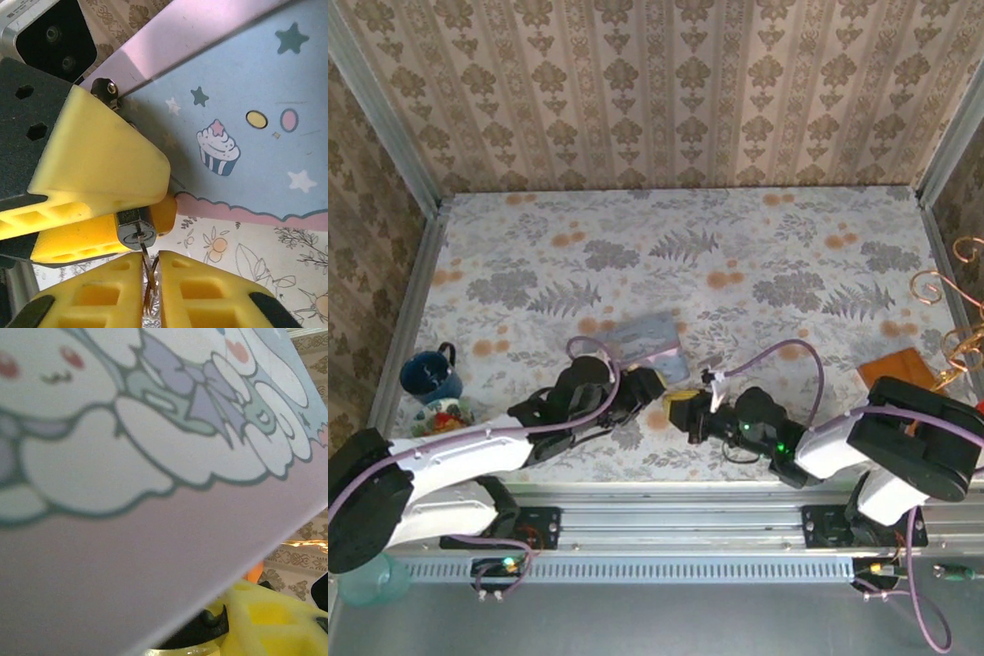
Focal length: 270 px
Operator: In terms of depth, which comes first from the camera: the spot at (x=121, y=250) or the spot at (x=266, y=87)?
Robot: The spot at (x=266, y=87)
Operator: From the camera, how far is the padlock near (x=134, y=231) (meters)?
Robot: 0.087 m
Operator: depth from camera for the spot at (x=187, y=39)
Measure in meters.
Robot: 0.073 m
Operator: What's the distance to the spot at (x=106, y=189) from the camera position (meters)?
Robot: 0.070 m
